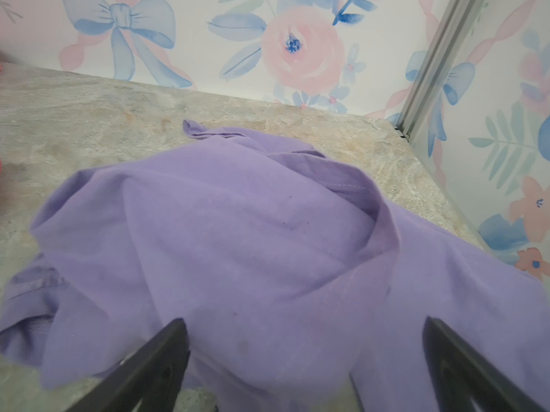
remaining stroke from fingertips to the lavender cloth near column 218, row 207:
5.3cm
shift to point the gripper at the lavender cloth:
4.6cm to the left / 2.1cm up
